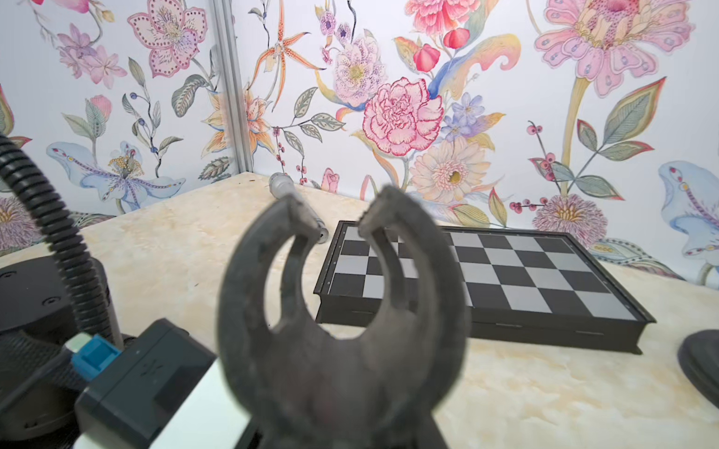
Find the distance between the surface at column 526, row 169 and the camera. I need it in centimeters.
Approx. 48.5cm.

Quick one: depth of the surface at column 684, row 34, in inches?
Approx. 14.0in.

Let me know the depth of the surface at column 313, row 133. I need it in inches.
Approx. 26.0in.

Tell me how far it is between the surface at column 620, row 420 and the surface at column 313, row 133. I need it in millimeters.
Approx. 600mm.

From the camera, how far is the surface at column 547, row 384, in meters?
Approx. 0.288m.

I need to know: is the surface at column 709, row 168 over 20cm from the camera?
Yep.

